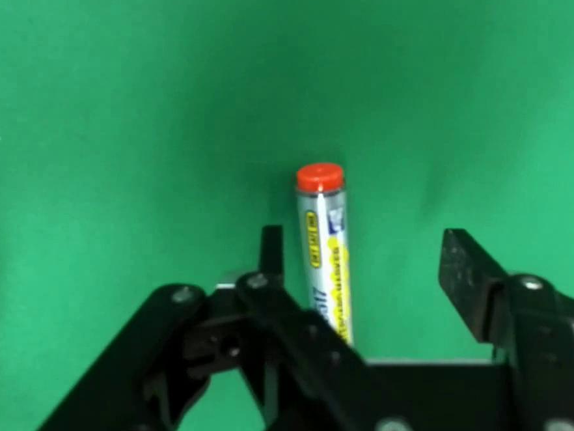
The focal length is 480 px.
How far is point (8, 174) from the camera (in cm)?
15.6
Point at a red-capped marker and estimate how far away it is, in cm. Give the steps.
Pixel: (327, 256)
Edge pixels: (306, 255), (348, 253)
Span in pixels = √((348 − 306)² + (255 − 253)²) = 42 px
Real span ≈ 1.6 cm
Depth = focal length × real span ÷ span in pixels = 480 × 1.6 ÷ 42 = 18.3 cm
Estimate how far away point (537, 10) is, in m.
0.19
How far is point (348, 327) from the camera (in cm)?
19.5
